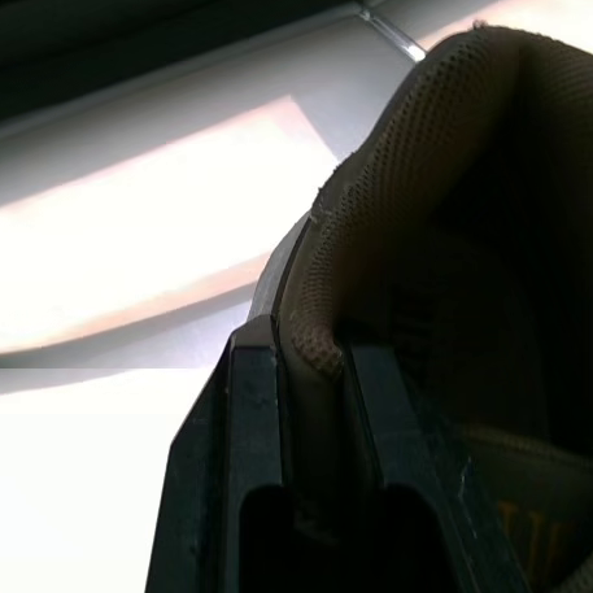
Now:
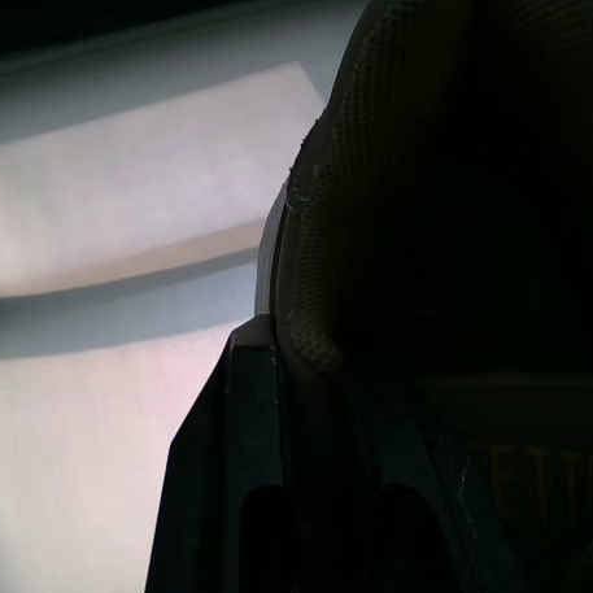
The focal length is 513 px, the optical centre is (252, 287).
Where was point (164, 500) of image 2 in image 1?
on the gripper
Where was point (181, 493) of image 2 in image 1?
on the gripper
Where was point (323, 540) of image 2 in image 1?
on the gripper
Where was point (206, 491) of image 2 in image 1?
on the gripper
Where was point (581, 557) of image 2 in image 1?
on the gripper
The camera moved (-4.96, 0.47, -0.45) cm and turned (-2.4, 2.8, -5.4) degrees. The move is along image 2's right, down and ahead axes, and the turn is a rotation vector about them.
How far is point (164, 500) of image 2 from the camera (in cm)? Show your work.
Match in image 1: it moves with the camera, so can't triangulate
Depth by eye ~ 6.2 cm
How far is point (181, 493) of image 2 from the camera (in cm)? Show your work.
Match in image 1: it moves with the camera, so can't triangulate
Depth by eye ~ 6.3 cm
